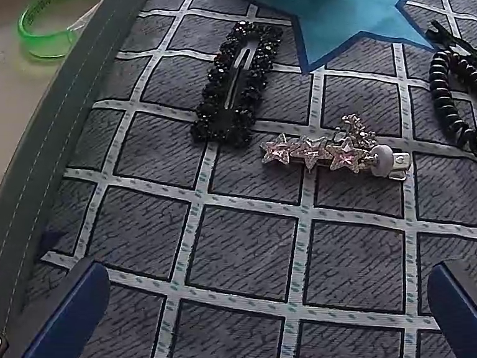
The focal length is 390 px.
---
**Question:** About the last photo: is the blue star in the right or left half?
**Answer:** right

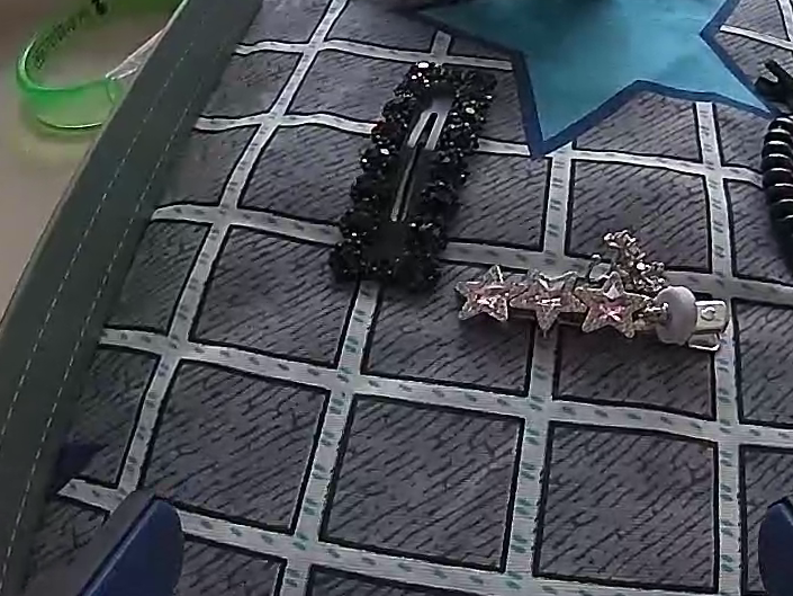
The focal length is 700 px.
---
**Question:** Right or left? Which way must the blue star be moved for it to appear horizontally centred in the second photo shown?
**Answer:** left

